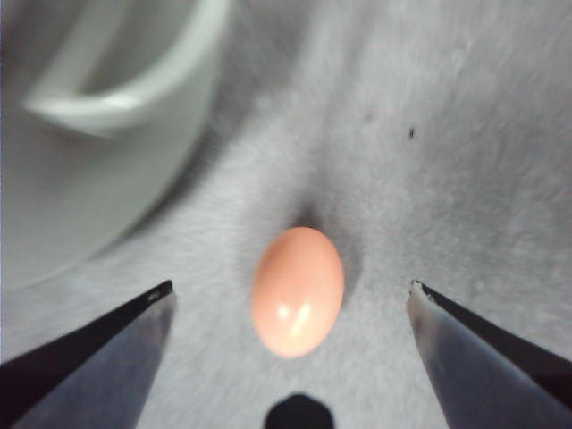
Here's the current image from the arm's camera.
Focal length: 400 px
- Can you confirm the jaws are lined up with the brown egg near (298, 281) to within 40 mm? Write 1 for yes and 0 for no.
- 1
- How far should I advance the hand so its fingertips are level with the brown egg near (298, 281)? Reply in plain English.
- The brown egg near (298, 281) lies ahead of the gripper tips, along the gripper axis, by 3.3 cm.
